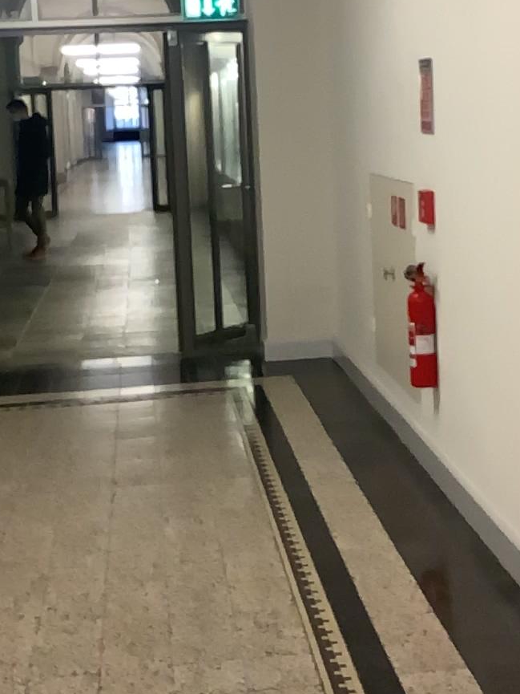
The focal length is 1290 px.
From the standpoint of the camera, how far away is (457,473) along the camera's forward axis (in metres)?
5.04

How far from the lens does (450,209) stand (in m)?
4.78

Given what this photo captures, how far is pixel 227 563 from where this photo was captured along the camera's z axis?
451cm

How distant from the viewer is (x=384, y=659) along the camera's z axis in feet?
12.1

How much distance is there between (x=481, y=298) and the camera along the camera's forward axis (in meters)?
4.52

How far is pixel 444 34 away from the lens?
4632 mm

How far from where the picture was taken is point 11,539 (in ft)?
15.8
